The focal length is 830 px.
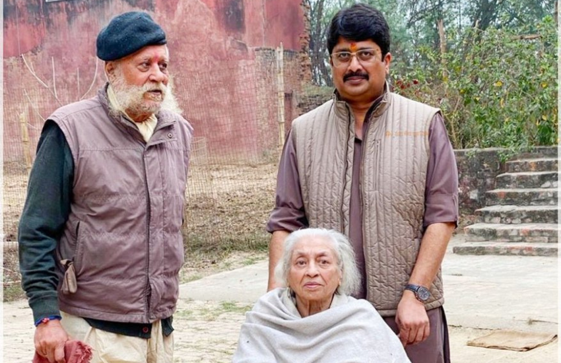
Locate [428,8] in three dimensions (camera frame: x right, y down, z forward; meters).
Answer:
(3.86, -4.52, 21.73)

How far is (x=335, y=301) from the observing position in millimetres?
3039

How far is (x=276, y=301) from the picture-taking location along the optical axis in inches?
121

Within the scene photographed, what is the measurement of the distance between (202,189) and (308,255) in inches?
297

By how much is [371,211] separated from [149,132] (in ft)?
2.80

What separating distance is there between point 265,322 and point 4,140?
50.8ft

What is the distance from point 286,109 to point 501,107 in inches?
343

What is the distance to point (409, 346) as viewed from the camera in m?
3.02

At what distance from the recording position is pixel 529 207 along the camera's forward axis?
10102 mm

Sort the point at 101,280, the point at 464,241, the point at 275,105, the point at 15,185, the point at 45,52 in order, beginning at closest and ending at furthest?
1. the point at 101,280
2. the point at 464,241
3. the point at 15,185
4. the point at 275,105
5. the point at 45,52

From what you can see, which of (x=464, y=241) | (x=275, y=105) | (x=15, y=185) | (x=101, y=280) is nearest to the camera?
(x=101, y=280)

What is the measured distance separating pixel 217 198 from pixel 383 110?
768cm

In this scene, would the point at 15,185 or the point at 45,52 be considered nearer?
the point at 15,185

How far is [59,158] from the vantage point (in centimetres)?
283

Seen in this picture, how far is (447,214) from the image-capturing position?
2.93 meters

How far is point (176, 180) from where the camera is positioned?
3057 millimetres

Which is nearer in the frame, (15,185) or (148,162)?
(148,162)

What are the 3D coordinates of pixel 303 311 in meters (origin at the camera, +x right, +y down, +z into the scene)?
(0.09, 0.48, 3.07)

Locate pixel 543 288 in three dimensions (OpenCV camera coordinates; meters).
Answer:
(2.33, 0.95, 7.34)

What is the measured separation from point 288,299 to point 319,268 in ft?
0.58

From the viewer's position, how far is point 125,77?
2971mm

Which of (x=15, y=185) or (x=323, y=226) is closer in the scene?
(x=323, y=226)

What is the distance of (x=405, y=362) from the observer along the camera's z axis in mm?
2850
